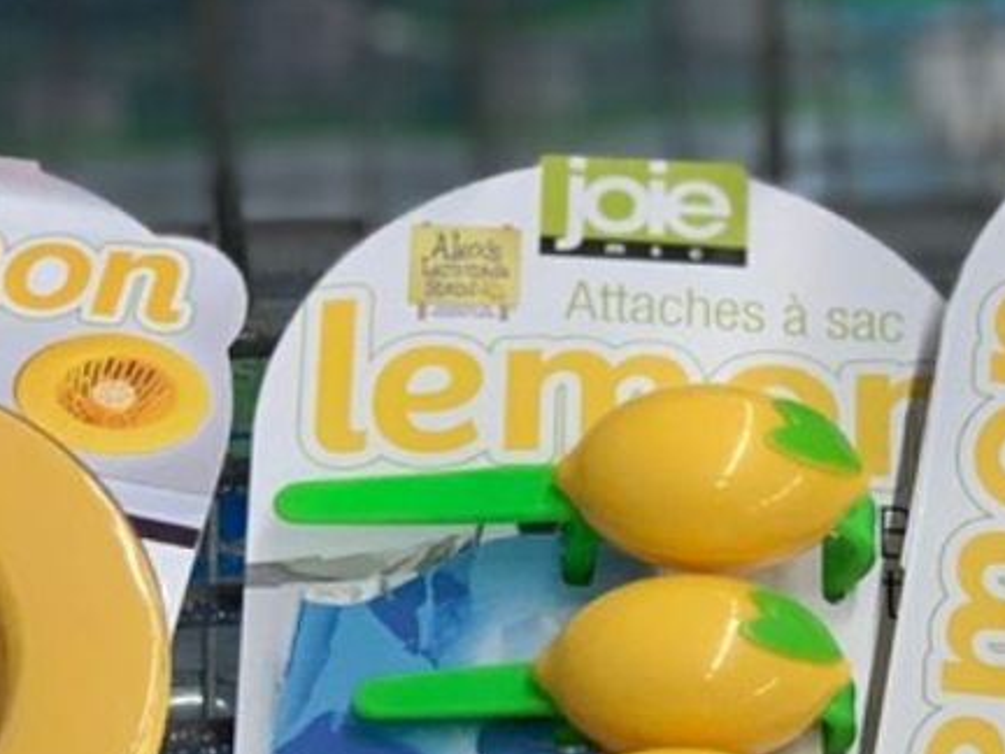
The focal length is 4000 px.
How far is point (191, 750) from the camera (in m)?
0.637
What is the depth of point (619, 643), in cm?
61.9
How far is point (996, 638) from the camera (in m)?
0.630
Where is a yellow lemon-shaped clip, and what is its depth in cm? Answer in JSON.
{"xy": [654, 676], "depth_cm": 61.7}
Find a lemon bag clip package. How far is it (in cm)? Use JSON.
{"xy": [543, 629], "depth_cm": 64.4}
